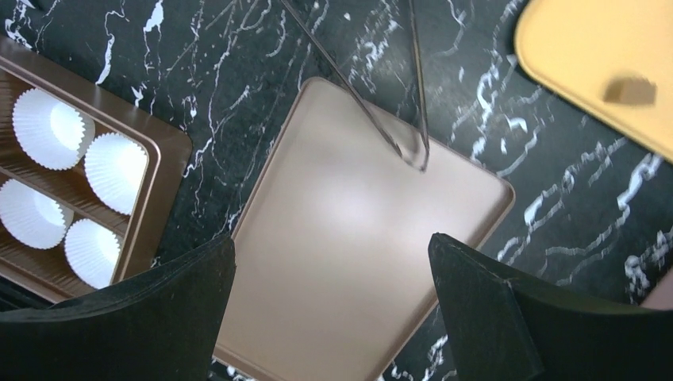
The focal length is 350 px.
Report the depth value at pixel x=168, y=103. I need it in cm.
32.0
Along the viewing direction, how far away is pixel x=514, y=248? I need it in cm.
30.9
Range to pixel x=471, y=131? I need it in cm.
28.7
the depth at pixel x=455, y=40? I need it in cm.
26.9
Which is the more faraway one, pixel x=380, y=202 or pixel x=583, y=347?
pixel x=380, y=202
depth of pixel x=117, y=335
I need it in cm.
6.8
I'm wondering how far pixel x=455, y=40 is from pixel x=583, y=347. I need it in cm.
26.2
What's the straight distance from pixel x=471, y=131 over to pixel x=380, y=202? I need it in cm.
9.9
